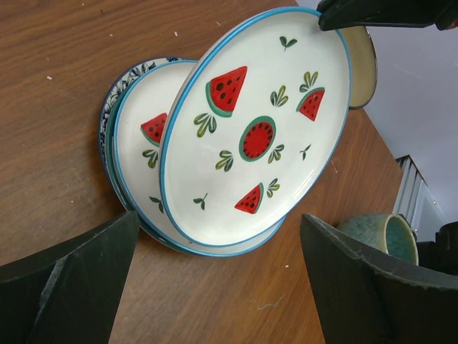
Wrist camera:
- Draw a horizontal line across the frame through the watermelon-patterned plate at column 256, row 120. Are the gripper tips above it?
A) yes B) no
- B
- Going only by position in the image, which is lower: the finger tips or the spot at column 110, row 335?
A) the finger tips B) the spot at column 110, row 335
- B
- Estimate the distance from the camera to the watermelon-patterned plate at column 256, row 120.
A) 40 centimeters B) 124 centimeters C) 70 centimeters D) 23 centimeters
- D
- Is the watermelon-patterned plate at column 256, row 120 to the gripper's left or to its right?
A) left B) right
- B
